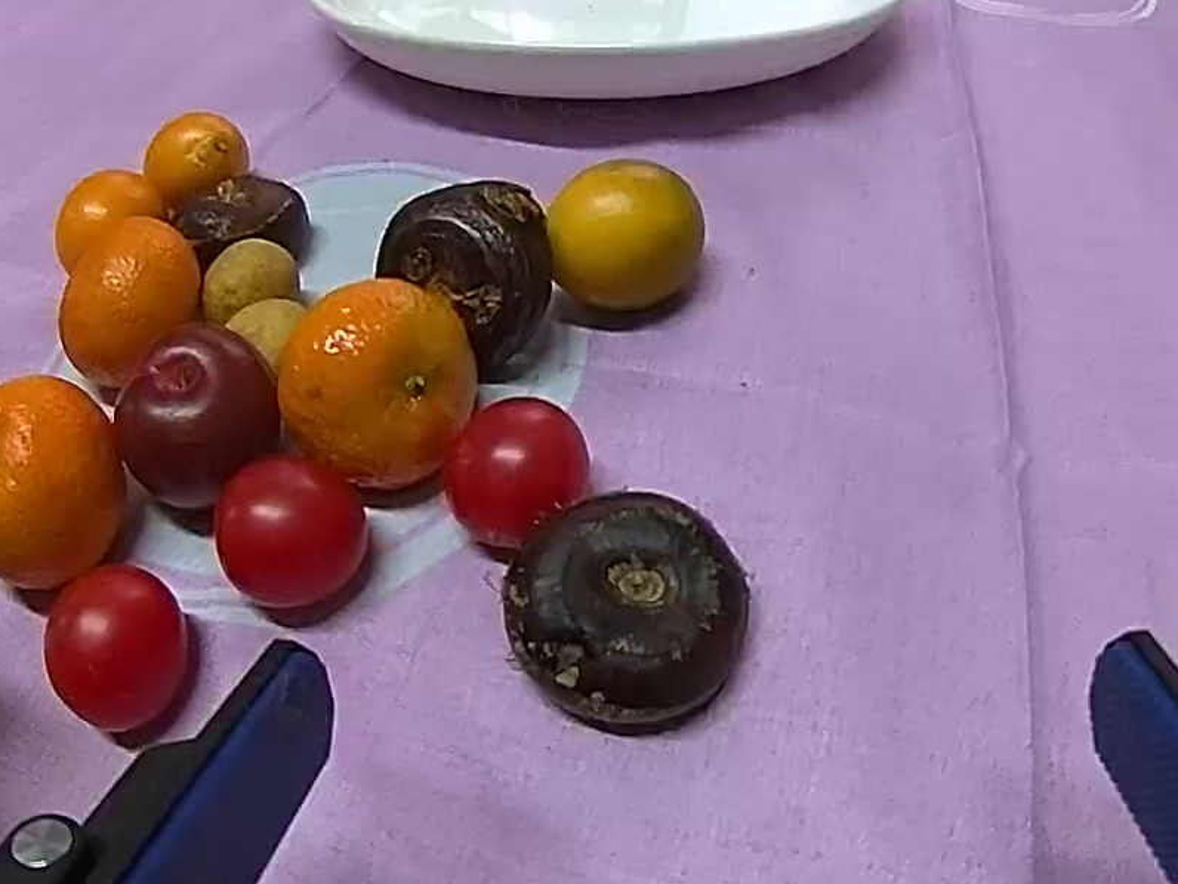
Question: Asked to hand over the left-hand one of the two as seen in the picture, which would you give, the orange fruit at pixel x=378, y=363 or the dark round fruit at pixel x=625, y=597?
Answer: the orange fruit

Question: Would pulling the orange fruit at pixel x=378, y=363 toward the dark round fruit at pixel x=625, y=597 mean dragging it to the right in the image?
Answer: yes

